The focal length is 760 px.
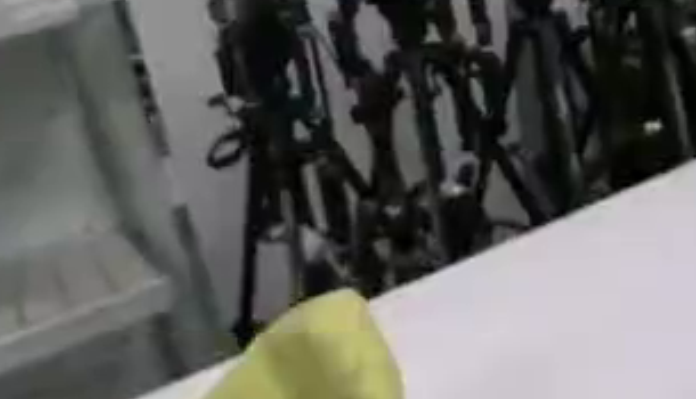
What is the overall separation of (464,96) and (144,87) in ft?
2.33

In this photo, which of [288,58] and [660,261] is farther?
[288,58]

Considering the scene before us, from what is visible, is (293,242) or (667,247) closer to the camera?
(667,247)

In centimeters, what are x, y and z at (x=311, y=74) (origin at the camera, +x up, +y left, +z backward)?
(16.4, 4.9, -100.9)

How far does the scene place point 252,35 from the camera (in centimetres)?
108.8

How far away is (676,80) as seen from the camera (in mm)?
1437

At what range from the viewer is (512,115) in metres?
1.58

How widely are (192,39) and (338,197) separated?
61.5cm

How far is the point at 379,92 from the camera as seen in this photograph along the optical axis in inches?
46.30

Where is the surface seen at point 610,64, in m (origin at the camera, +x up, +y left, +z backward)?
(0.248, -0.487, -1.425)

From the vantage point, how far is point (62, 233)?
4.095ft

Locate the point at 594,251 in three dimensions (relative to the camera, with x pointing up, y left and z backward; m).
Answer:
(-0.042, -0.193, -0.591)

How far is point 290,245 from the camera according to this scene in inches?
44.32

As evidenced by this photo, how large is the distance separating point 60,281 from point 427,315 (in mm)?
677

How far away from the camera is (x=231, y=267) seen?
60.36 inches

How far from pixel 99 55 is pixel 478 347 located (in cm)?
68.7

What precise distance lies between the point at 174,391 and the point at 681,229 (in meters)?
0.41

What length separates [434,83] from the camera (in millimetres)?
1278

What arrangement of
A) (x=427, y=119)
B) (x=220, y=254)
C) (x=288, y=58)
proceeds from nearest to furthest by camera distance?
(x=288, y=58)
(x=427, y=119)
(x=220, y=254)

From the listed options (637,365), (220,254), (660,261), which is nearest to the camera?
(637,365)

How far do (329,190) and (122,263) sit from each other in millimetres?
313

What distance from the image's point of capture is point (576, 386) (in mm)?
418

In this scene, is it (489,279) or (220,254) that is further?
(220,254)
